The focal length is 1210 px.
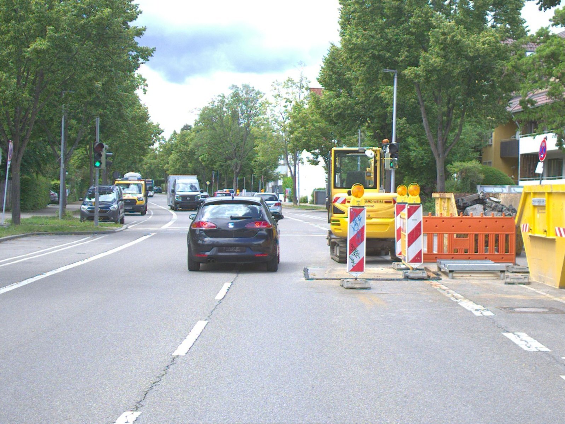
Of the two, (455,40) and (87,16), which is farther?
(455,40)

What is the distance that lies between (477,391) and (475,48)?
37707mm

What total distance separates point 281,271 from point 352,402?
45.1 feet

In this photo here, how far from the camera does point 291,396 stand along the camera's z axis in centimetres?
923

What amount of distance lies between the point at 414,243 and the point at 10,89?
20236mm

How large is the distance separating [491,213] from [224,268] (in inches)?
310

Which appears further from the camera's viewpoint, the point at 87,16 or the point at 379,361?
the point at 87,16

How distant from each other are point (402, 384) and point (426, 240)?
11.6m

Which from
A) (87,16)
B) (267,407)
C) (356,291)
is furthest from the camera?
(87,16)

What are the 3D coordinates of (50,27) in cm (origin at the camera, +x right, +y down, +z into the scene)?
(-763, -601, 3969)

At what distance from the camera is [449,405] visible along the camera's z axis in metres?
8.75

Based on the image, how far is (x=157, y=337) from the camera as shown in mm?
12823

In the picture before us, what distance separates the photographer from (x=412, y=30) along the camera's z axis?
161 feet

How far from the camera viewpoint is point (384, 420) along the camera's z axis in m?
8.21

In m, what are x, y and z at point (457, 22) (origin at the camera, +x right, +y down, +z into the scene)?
(7.59, -8.13, 52.40)

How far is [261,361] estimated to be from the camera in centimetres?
1101

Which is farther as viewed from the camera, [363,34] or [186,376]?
[363,34]

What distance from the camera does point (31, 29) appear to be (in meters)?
39.4

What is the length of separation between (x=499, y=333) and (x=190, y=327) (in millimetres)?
3461

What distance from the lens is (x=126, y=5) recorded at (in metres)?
41.3

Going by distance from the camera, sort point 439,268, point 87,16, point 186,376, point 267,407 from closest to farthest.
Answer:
point 267,407
point 186,376
point 439,268
point 87,16

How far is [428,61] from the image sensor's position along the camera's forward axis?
4916 cm

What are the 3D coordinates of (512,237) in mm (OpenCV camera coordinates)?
(4476, 494, 23613)
